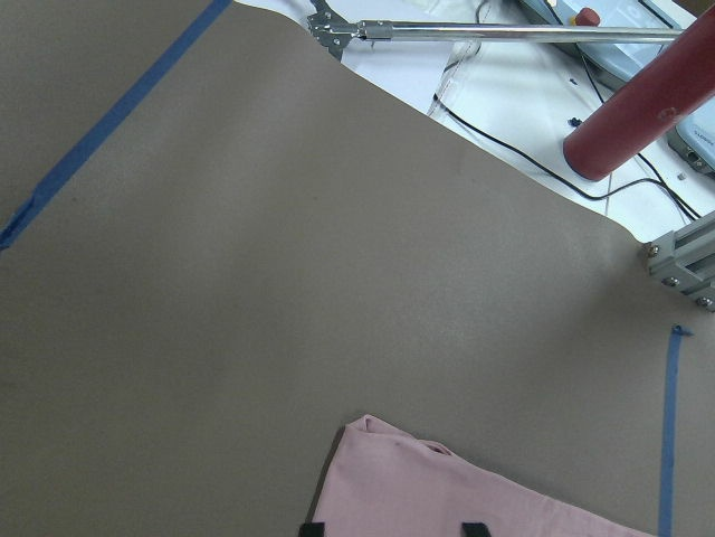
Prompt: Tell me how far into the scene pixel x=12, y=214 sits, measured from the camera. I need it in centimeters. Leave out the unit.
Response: 25

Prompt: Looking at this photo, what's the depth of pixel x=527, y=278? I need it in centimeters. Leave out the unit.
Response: 36

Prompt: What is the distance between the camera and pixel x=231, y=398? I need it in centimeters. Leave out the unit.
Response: 25

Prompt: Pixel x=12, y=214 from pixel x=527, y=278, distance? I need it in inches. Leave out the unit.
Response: 12

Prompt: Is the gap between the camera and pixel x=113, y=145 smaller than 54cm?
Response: Yes.

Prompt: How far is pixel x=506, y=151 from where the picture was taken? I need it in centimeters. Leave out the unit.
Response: 56

